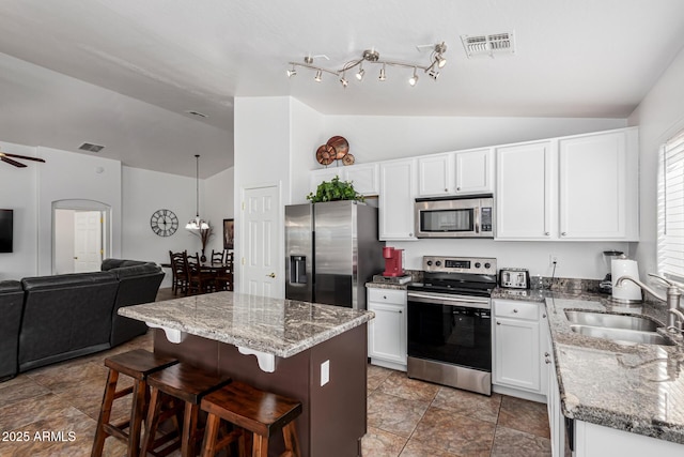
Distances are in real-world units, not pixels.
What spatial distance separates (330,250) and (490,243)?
166 centimetres

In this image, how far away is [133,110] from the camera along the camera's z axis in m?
5.68

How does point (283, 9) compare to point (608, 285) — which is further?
point (608, 285)

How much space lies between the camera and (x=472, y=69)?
2.60 meters

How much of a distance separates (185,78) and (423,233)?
10.7ft

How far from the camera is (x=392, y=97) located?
3.56m

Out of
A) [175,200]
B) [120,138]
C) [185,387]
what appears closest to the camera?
[185,387]

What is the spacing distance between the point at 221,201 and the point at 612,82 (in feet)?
26.8

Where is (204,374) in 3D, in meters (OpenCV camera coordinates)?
(-0.79, 0.84, 1.99)

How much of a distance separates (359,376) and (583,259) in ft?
7.96

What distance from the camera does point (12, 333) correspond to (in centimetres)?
338

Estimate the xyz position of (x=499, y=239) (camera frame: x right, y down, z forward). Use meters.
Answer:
(1.49, 0.10, 3.26)

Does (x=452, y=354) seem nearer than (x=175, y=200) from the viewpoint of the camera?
Yes

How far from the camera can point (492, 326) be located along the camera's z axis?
3.01 meters

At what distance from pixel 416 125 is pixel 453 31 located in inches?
78.2

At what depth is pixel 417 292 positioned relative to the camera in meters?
3.31

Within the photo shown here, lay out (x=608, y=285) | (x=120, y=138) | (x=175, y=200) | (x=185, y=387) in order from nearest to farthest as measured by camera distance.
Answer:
1. (x=185, y=387)
2. (x=608, y=285)
3. (x=120, y=138)
4. (x=175, y=200)

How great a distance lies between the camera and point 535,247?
3.38m

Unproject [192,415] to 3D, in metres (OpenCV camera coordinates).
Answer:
(-0.78, 0.98, 1.80)

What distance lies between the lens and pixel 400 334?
11.5 ft

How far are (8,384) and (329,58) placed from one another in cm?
431

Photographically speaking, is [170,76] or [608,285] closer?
[608,285]

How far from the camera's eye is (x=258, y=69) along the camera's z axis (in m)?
3.38
